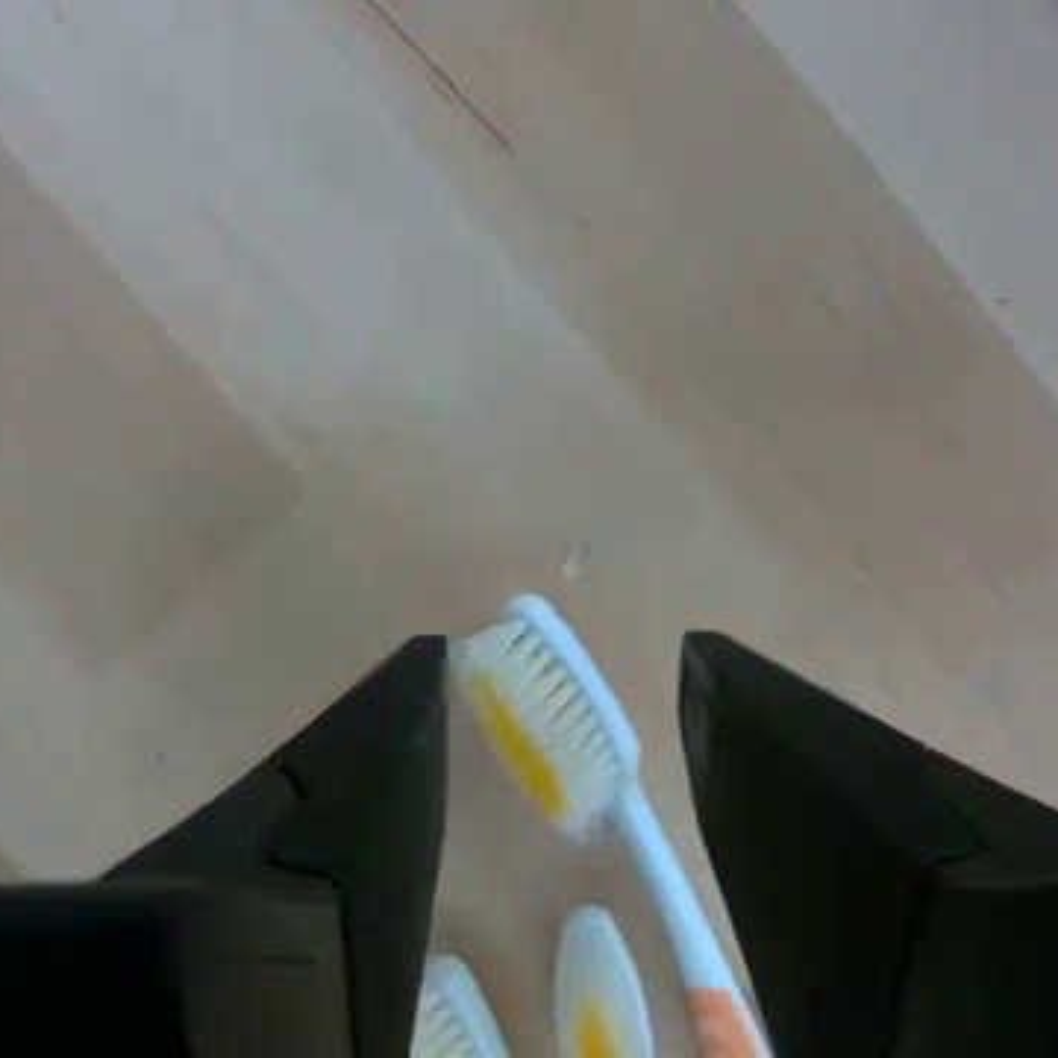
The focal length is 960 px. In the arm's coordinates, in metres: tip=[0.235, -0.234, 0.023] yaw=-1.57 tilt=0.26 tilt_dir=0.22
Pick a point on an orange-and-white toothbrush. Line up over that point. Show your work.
Orange-and-white toothbrush: pixel (568, 771)
Spot straight below the gripper: (576, 622)
Offset right in the image ≈ -0.001 m
Offset up in the image ≈ -0.020 m
Image right, in the arm's axes = (cos(yaw), sin(yaw)) = (cos(-1.57), sin(-1.57)) = (0.001, -1.000)
Image up, in the arm's axes = (-sin(yaw), cos(yaw)) = (1.000, 0.001)
Move = offset right × image right + offset up × image up = -0.001 × (0.001, -1.000) + (-0.020) × (1.000, 0.001) = (-0.020, 0.001) m
New position = tip + move = (0.235, -0.234) + (-0.020, 0.001) = (0.215, -0.233) m
Distance to move = √((-0.020)² + 0.001²) = 0.02002 m
Lined up to begin with (within 0.02 m)? 0.02002 ≥ 0.02, so no
